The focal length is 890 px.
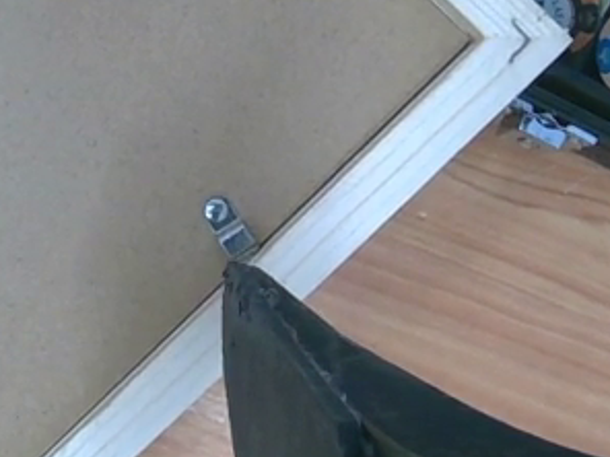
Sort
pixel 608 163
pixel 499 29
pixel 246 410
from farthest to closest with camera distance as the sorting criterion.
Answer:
1. pixel 608 163
2. pixel 499 29
3. pixel 246 410

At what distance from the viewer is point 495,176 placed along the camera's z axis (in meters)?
0.300

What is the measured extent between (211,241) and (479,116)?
0.235ft

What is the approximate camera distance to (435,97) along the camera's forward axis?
0.224 meters

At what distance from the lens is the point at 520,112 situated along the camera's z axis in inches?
10.56

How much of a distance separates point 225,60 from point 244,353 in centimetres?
12.3

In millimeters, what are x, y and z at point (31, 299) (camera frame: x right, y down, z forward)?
(-73, 20, 231)

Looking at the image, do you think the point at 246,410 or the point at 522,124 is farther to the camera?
the point at 522,124

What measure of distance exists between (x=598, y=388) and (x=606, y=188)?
0.206ft

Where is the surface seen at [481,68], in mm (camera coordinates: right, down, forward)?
(40, -38, 222)

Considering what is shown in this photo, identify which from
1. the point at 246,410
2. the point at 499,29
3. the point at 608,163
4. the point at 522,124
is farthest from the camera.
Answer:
the point at 608,163

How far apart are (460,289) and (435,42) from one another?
9.7 centimetres

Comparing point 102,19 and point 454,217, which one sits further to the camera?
point 454,217

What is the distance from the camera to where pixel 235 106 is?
231 mm

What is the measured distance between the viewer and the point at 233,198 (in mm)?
232

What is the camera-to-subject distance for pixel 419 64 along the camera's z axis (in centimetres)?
23.0

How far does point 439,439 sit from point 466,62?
153 mm

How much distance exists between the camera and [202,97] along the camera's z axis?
0.231m

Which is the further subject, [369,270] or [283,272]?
[369,270]

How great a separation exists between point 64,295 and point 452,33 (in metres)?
0.118

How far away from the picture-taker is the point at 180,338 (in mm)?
228

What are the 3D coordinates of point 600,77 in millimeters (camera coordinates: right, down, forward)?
(83, -45, 284)

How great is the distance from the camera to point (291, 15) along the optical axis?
0.756ft
